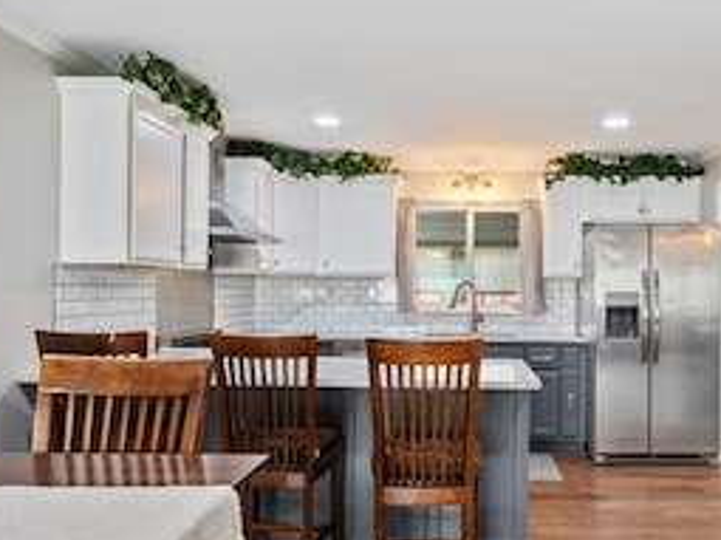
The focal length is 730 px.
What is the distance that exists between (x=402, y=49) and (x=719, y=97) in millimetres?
1877

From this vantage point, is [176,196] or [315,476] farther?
[176,196]

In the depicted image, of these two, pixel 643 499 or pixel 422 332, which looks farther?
pixel 422 332

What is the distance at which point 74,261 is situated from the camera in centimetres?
357

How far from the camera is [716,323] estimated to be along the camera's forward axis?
5179 millimetres

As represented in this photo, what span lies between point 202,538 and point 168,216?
2823 millimetres

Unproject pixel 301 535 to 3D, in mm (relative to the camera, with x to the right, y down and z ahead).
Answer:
(-206, 1019, 2811)

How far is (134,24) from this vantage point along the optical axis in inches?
128

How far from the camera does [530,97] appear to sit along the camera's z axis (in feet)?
13.2

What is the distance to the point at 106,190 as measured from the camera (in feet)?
11.6

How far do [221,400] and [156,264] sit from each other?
119cm

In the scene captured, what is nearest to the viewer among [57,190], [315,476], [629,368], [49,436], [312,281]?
[49,436]

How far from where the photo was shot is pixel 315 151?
5887mm

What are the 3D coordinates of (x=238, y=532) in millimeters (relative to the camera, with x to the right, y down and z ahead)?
(-218, 499, 1406)

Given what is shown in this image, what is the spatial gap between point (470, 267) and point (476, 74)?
2.67 metres

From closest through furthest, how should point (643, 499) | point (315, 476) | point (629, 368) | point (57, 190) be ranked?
point (315, 476) < point (57, 190) < point (643, 499) < point (629, 368)

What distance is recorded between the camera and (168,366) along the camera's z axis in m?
1.83

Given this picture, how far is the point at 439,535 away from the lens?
3.13 m

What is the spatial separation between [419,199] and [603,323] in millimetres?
1865

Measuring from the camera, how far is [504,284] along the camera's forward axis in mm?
6096

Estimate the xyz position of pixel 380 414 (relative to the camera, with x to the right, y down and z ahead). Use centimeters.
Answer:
(9, 53, 265)

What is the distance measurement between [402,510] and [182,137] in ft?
7.48

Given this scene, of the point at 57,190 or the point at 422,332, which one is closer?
the point at 57,190
